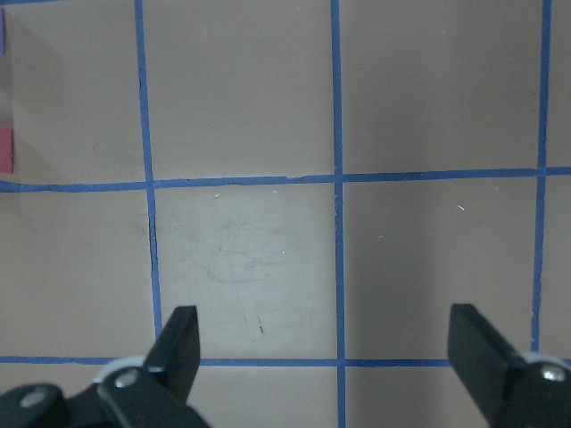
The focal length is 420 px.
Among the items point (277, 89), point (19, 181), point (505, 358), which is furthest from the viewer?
point (19, 181)

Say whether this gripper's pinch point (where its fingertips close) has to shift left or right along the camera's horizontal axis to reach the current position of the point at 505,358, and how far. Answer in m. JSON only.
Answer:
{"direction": "right", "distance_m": 0.043}

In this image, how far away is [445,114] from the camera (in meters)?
0.494

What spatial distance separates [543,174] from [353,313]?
282 mm

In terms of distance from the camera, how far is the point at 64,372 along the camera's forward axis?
1.855 ft

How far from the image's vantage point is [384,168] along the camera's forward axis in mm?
506

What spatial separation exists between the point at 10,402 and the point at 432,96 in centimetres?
49.5

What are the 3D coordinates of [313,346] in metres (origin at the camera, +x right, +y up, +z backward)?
(0.027, -0.172, -0.535)

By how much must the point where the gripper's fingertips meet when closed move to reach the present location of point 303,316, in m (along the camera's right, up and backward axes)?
(0.002, -0.095, -0.373)

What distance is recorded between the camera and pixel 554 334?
0.511 m

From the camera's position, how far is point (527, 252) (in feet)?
1.649

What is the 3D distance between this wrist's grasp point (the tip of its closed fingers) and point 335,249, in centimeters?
36.3

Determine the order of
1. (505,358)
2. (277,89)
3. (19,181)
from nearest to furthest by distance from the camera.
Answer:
(505,358) < (277,89) < (19,181)

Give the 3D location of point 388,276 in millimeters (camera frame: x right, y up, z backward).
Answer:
(119, -80, -519)

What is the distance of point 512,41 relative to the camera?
48.0 cm

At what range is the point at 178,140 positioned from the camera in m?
0.522

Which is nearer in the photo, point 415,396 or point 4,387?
point 415,396

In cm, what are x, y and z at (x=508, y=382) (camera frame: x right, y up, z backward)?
(5.5, -4.3, -10.5)

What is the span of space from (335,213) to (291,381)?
0.743ft

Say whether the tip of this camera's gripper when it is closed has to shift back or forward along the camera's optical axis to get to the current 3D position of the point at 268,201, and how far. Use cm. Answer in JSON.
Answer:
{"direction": "forward", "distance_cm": 36.2}

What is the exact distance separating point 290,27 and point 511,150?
0.300m

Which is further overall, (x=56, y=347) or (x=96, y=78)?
(x=56, y=347)

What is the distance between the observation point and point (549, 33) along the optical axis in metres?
0.476

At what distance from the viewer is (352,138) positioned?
505mm

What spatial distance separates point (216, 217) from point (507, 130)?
0.365m

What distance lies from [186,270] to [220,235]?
64mm

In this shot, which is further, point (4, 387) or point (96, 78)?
point (4, 387)
